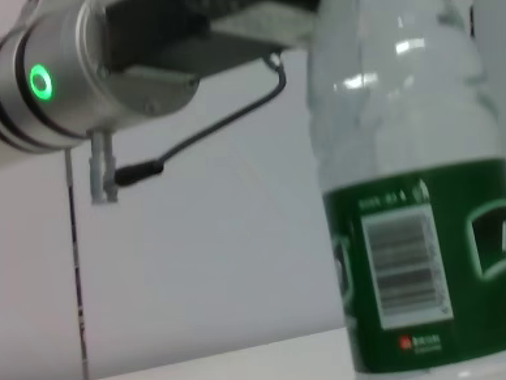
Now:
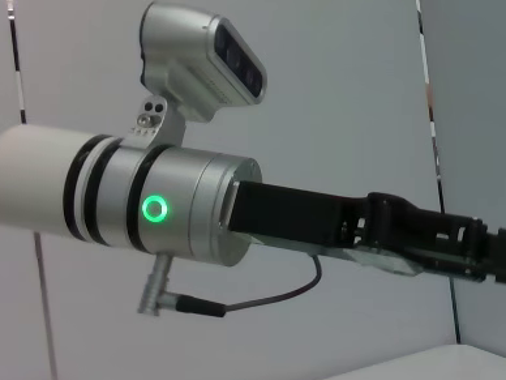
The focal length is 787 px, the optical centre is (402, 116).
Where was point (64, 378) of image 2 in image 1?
[90, 306]
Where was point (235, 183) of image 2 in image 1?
moved
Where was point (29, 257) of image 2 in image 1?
[60, 185]
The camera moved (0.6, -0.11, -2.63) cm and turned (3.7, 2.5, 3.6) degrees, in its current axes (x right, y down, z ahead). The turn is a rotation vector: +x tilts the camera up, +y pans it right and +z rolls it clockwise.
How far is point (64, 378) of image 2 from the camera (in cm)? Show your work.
Same point in image 1: (90, 306)
Lens distortion: small
Corrected for the turn = (90, 306) rotated by (-3.7, -2.5, -3.6) degrees = (58, 386)
Shift in y = 386 - 378 = 8 px, too small to triangulate
Estimated depth ≈ 70.2 cm
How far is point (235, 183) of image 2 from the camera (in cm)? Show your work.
Same point in image 1: it moved, so can't triangulate
Estimated depth ≈ 38.9 cm
